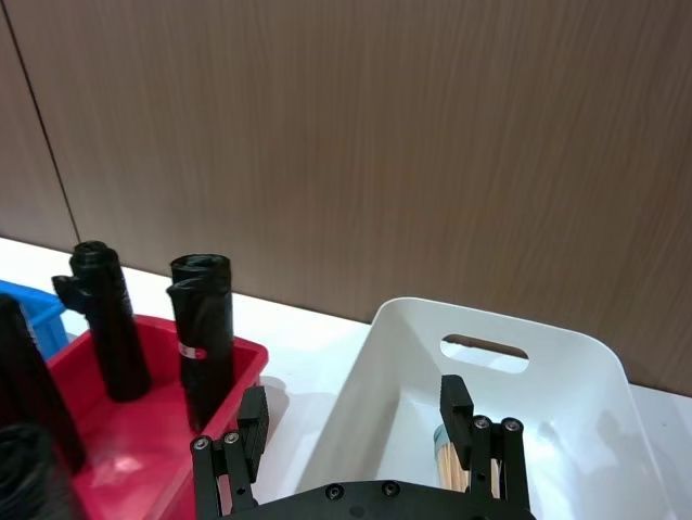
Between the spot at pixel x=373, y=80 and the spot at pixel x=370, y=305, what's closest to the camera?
The spot at pixel x=373, y=80
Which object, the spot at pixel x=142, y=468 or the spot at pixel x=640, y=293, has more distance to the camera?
The spot at pixel x=640, y=293
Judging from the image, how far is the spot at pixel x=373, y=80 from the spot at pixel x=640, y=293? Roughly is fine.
Roughly 13 inches
